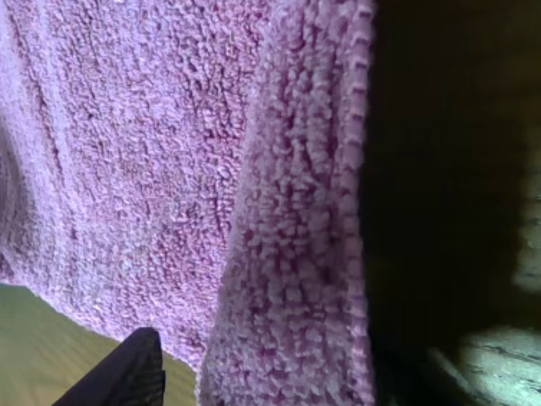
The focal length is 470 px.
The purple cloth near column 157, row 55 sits 0.079m from the gripper's fingertips.
